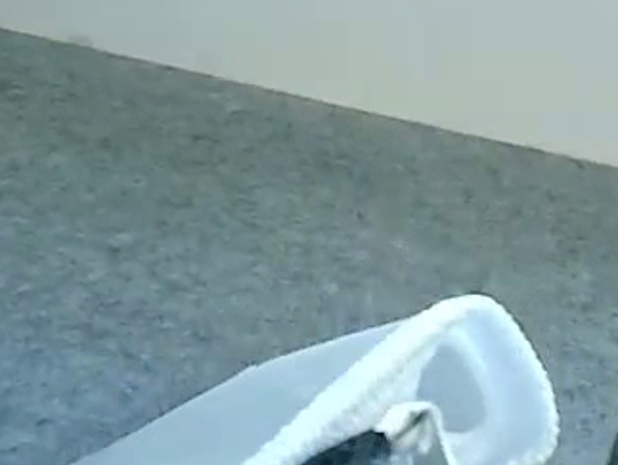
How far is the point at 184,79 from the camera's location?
533mm

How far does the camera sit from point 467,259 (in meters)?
0.443

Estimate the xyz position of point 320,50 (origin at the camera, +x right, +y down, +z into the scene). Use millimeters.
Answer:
(8, -107, 523)

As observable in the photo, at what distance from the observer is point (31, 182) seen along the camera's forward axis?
43.9 centimetres

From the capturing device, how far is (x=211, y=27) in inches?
20.63

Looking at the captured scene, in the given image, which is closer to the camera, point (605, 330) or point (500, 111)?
point (605, 330)

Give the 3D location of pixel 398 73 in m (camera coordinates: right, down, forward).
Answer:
(0.054, -0.096, 0.527)

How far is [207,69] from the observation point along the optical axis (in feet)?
1.773

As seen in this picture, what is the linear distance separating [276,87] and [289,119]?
0.103 ft

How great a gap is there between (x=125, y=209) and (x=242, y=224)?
0.055 metres

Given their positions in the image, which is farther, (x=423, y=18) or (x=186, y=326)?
(x=423, y=18)

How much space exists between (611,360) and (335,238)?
0.493 feet

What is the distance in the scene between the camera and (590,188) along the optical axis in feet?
1.683

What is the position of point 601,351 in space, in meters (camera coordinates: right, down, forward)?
(0.142, 0.058, 0.404)

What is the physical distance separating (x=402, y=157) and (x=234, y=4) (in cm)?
12.8

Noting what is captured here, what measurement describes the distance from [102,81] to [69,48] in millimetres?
35

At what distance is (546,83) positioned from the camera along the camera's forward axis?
52.4 cm

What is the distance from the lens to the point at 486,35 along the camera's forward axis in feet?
1.671

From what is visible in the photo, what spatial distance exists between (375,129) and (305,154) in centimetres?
5.8

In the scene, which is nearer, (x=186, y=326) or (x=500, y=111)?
(x=186, y=326)

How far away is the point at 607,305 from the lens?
0.430m
